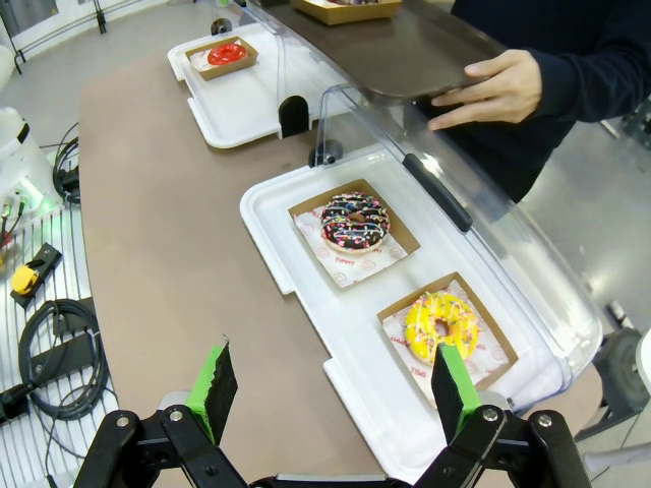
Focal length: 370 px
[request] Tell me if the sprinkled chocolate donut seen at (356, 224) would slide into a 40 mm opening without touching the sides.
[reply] no
